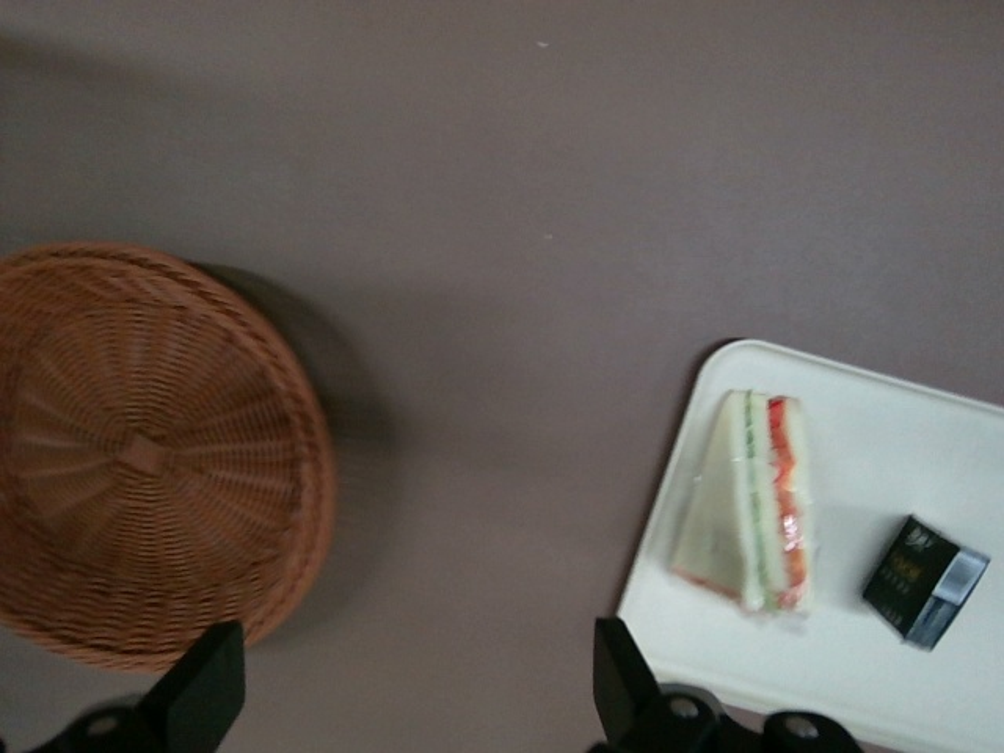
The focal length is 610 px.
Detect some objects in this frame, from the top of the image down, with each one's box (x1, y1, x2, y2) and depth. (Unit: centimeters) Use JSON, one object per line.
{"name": "brown wicker basket", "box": [0, 243, 334, 670], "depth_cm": 43.1}
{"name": "white tray", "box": [618, 340, 1004, 753], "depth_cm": 42.3}
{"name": "sandwich", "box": [671, 391, 813, 612], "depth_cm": 35.7}
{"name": "small black box", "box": [863, 516, 990, 649], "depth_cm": 39.8}

